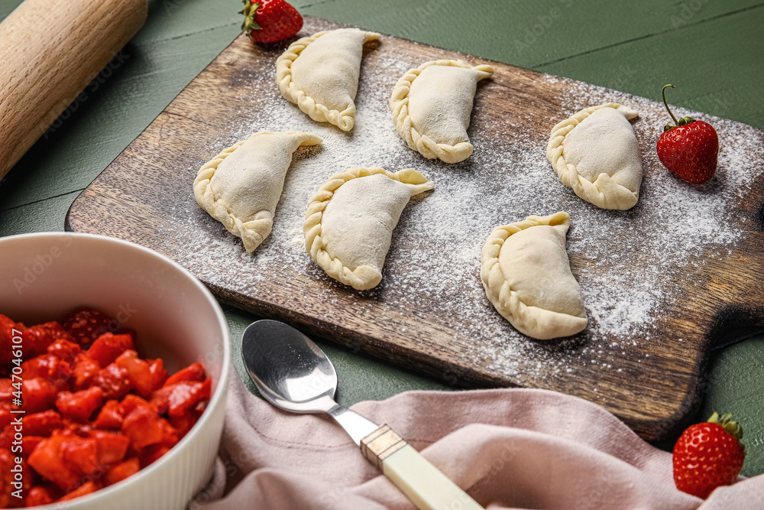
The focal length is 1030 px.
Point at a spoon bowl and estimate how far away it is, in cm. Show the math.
Pixel: (287, 366)
Endpoints: (247, 328), (332, 399)
Apparent size = √((332 - 247)² + (399 - 328)²) = 111 px
Physical size ≈ 5.1 cm
Distance = focal length × physical size / apparent size = 1030 × 5.1 / 111 = 47.3 cm
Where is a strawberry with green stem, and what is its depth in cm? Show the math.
Pixel: (688, 147)
Endpoints: (663, 87), (705, 181)
Apparent size = √((705 - 663)² + (181 - 87)²) = 103 px
Physical size ≈ 5.4 cm
Distance = focal length × physical size / apparent size = 1030 × 5.4 / 103 = 54.0 cm
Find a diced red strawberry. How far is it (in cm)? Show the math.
Pixel: (53, 462)
Endpoints: (40, 443), (69, 487)
Apparent size = √((69 - 40)² + (487 - 443)²) = 53 px
Physical size ≈ 1.9 cm
Distance = focal length × physical size / apparent size = 1030 × 1.9 / 53 = 36.9 cm
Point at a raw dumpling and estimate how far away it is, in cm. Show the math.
Pixel: (357, 222)
Endpoints: (325, 271), (409, 168)
Apparent size = √((409 - 325)² + (271 - 168)²) = 133 px
Physical size ≈ 6.6 cm
Distance = focal length × physical size / apparent size = 1030 × 6.6 / 133 = 51.1 cm
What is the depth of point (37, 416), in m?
0.387
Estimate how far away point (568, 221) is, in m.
0.526
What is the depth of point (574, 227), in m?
0.530
